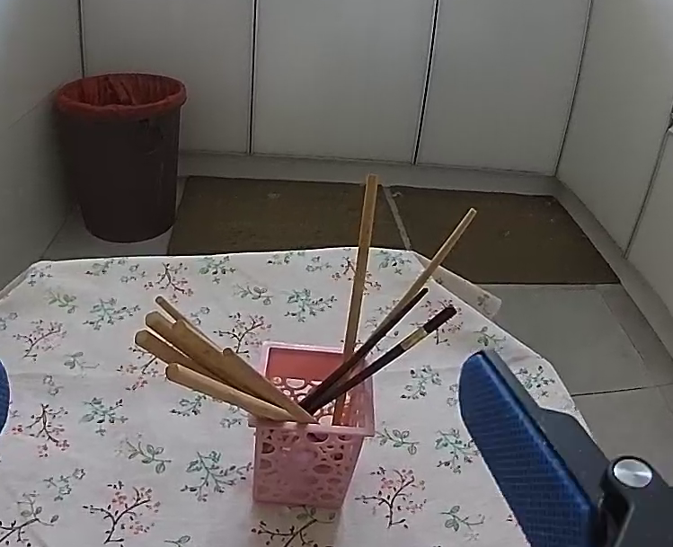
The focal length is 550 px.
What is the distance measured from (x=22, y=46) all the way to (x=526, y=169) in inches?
47.88

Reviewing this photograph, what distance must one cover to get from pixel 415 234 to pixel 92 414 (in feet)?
3.05

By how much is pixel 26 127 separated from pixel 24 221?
6.98 inches

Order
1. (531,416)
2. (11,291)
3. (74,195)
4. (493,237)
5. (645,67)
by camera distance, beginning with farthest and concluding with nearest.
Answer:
1. (493,237)
2. (74,195)
3. (645,67)
4. (11,291)
5. (531,416)

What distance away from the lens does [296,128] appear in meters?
1.27

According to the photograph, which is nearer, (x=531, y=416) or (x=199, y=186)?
(x=531, y=416)

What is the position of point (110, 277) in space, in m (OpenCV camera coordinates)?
(-0.243, 0.007, 0.566)

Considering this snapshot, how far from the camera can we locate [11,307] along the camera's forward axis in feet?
1.67

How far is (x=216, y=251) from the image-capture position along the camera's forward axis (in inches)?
43.55

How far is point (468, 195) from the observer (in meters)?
1.41

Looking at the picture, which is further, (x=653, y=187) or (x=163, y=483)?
(x=653, y=187)

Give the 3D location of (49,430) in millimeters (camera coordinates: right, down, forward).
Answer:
(-230, 138, 402)

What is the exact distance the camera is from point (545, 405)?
496 mm

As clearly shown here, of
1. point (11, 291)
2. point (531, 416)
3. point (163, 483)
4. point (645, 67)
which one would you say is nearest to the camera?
point (531, 416)

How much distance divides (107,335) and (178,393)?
0.340 ft

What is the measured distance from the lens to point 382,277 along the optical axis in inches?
24.37

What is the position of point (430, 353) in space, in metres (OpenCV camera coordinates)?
(0.096, 0.081, 0.549)

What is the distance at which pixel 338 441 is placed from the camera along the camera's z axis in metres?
0.34

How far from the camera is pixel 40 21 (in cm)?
85.4

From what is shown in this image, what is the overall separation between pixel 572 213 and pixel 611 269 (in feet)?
0.74

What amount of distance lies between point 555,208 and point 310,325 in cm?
107.9

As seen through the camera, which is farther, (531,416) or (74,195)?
(74,195)

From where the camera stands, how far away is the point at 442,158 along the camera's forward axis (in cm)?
135.4
